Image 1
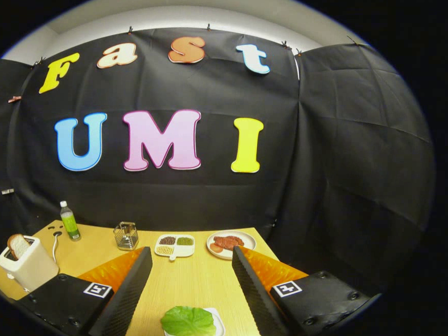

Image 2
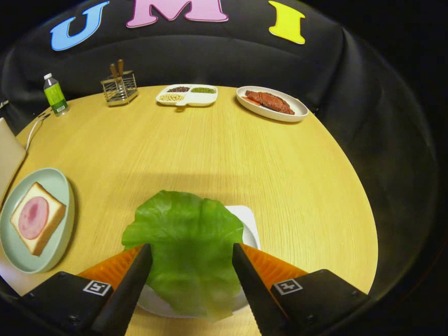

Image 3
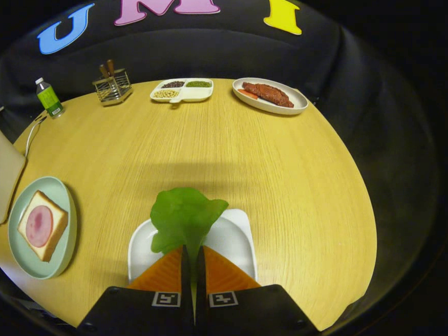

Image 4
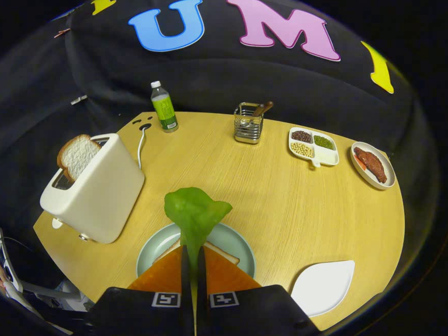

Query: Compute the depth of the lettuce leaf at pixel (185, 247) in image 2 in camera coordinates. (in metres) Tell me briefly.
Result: About 0.136 meters.
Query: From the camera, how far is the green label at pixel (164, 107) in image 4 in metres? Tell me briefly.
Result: Roughly 0.491 meters.
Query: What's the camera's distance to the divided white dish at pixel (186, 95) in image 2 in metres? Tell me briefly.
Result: 0.415 meters.
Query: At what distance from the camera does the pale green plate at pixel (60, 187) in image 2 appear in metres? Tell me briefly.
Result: Looks like 0.176 meters.
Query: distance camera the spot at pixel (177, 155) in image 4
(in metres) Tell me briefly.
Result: About 0.476 meters.
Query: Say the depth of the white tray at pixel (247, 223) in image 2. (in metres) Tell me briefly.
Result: Close to 0.194 meters.
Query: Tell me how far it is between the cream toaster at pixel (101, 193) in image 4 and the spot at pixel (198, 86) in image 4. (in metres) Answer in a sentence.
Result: I'd say 0.583 meters.
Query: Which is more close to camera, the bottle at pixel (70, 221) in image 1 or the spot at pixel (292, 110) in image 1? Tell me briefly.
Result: The bottle at pixel (70, 221) in image 1, it seems.
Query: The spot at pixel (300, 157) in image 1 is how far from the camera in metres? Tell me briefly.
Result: 0.878 meters.
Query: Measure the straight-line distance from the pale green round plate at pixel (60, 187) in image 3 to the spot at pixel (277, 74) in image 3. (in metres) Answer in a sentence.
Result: My estimate is 0.768 meters.
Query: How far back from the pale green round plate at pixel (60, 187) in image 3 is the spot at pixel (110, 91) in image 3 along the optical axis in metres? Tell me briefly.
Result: About 0.174 meters.
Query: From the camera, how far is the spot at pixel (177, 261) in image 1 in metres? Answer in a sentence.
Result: I'd estimate 0.501 meters.
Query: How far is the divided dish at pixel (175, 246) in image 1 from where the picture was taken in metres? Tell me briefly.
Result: Estimated at 0.575 meters.
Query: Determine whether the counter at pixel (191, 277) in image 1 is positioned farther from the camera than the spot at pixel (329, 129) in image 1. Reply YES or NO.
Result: NO
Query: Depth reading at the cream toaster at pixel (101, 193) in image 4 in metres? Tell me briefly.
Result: About 0.230 meters from the camera.
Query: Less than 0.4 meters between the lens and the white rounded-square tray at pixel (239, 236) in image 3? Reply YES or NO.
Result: YES
